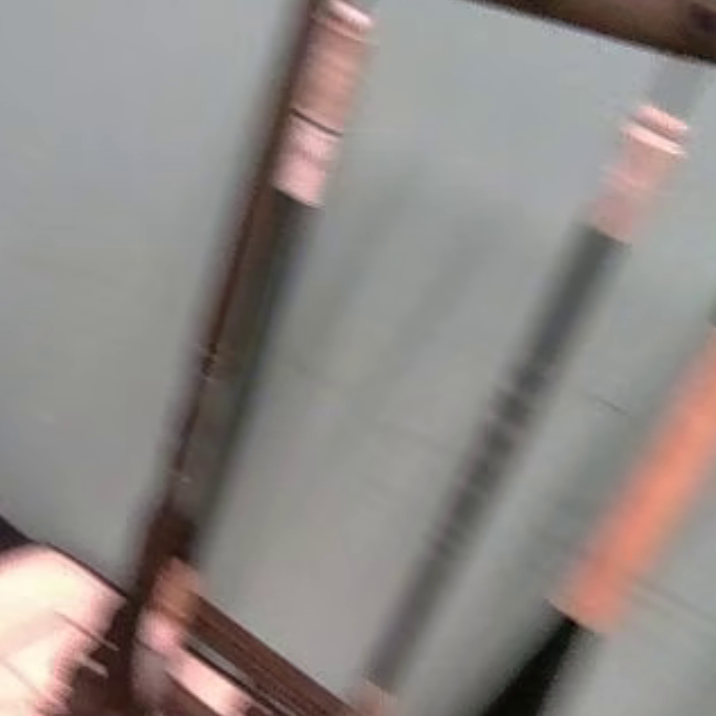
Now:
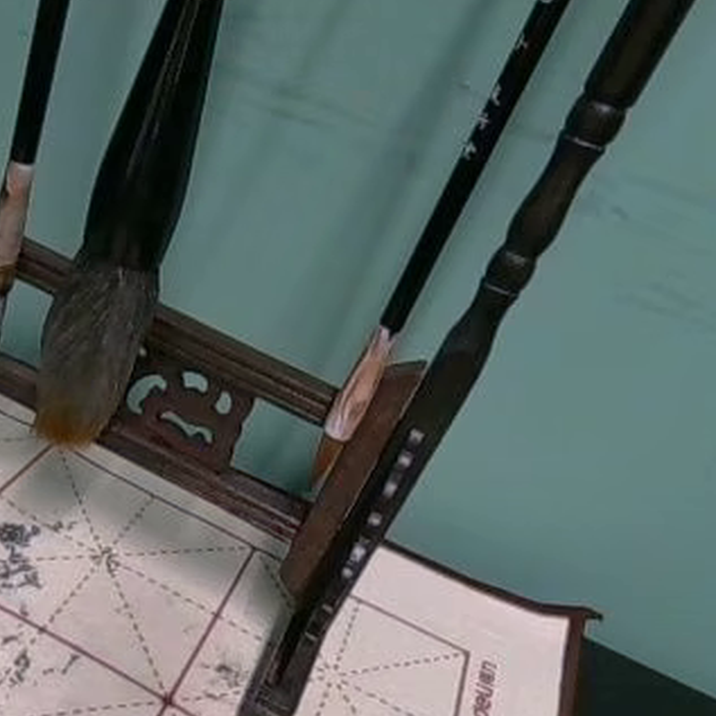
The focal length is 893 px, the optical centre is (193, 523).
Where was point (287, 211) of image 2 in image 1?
[616, 677]
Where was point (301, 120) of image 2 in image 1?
[638, 604]
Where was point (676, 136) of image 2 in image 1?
out of view
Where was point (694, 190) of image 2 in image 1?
out of view
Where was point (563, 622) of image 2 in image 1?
out of view
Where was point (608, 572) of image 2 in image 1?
out of view
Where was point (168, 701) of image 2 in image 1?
out of view
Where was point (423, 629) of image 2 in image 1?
out of view
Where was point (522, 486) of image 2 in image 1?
out of view
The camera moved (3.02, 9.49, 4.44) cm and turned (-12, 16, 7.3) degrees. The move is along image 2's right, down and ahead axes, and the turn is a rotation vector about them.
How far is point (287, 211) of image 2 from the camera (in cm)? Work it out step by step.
Same point in image 1: (616, 677)
Lens distortion: small
With the camera's turn undone = (616, 677) rotated by (12, -16, -7.3) degrees = (341, 448)
Disparity in y = 448 - 211 = 237 px
Pixels from centre = 448 - 523 = -75 px
Depth = (focal length × move down - pixels from centre × move ahead) / disparity = (893 × 9.49 - (-75) × 4.44) / 237 = (8474.57 - (-333)) / 237 = 8807.57 / 237 = 37.2 cm
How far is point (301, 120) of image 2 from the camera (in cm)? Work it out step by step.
Same point in image 1: (638, 604)
Lens distortion: small
With the camera's turn undone = (638, 604) rotated by (12, -16, -7.3) degrees = (355, 379)
Disparity in y = 379 - 120 = 259 px
Pixels from centre = 379 - 523 = -144 px
Depth = (focal length × move down - pixels from centre × move ahead) / disparity = (893 × 9.49 - (-144) × 4.44) / 259 = (8474.57 - (-639.36)) / 259 = 9113.93 / 259 = 35.2 cm
